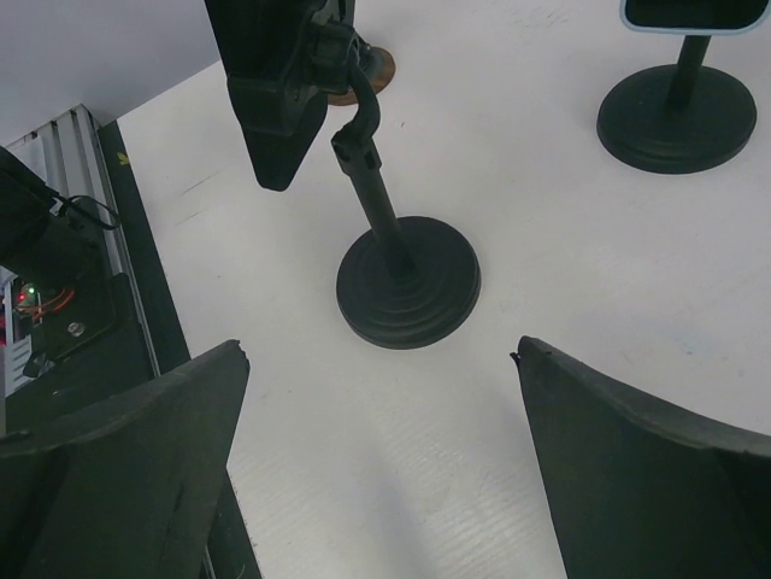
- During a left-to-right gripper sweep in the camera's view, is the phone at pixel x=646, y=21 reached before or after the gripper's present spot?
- after
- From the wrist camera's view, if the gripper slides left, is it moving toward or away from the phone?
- away from
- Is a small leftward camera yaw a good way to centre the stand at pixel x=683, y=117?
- no
